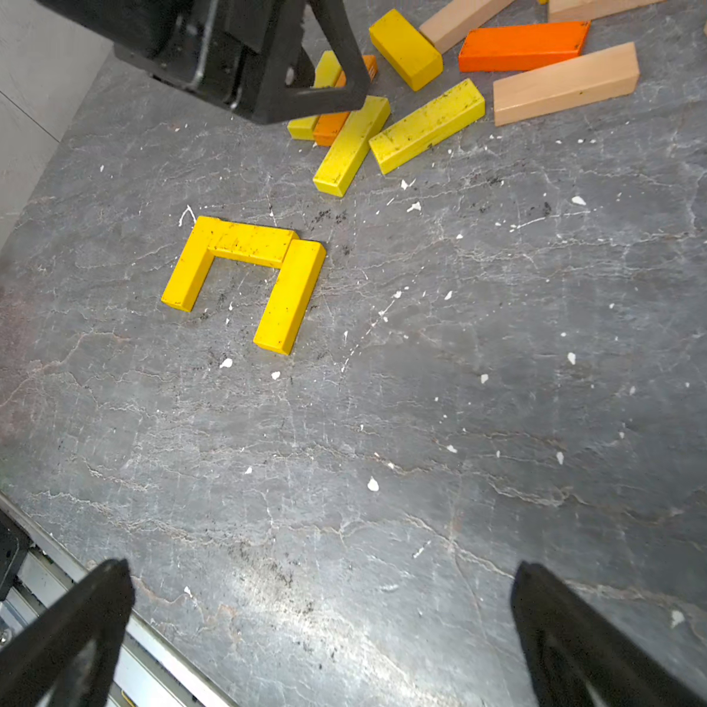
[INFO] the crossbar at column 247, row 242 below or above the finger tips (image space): Above.
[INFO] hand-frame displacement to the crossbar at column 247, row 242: 3 in left, 0 in up, 12 in forward.
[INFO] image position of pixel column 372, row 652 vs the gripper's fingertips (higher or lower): Lower.
